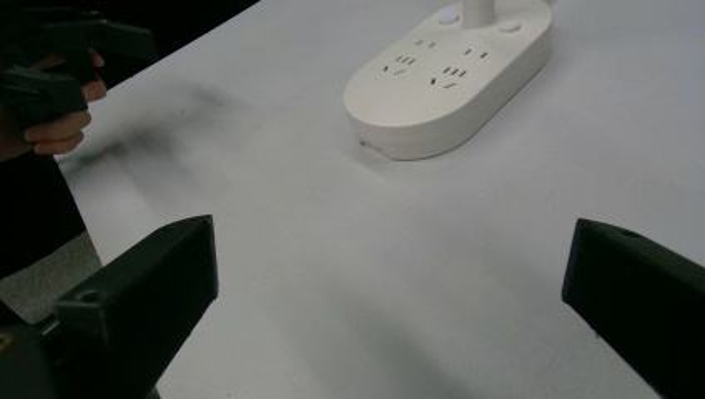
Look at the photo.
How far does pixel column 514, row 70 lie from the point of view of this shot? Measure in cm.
23.9 cm
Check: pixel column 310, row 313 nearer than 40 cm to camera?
yes
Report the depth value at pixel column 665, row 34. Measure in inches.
9.9 in
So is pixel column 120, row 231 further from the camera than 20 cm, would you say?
yes
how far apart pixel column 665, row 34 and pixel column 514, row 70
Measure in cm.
11.5 cm
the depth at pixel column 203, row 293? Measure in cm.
8.5 cm
